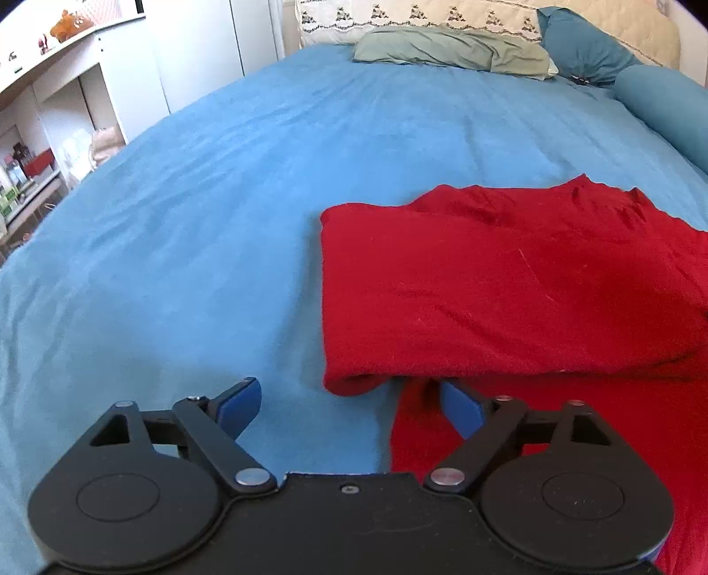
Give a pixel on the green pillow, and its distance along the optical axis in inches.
(451, 49), 28.2 inches
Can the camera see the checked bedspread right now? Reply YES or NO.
NO
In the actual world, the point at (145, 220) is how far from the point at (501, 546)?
I'd say 13.2 inches.
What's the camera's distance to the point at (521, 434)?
That's 3.3 inches.
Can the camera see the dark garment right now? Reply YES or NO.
NO
